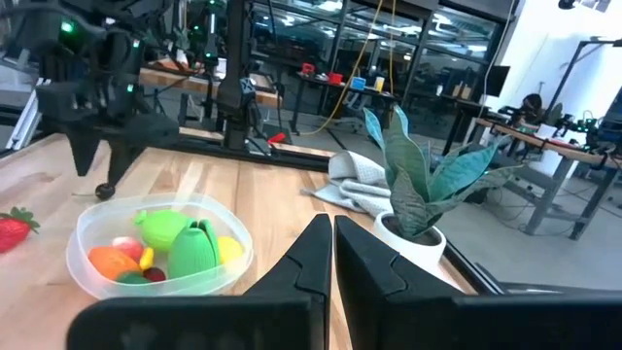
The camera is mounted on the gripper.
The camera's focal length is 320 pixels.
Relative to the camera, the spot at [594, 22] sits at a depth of 359 cm.
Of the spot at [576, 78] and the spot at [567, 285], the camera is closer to the spot at [567, 285].
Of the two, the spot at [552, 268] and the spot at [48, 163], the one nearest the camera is the spot at [48, 163].
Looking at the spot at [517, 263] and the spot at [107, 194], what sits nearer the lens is the spot at [107, 194].
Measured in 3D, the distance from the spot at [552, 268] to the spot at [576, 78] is 263 cm.
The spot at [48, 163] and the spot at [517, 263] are 264 cm apart.
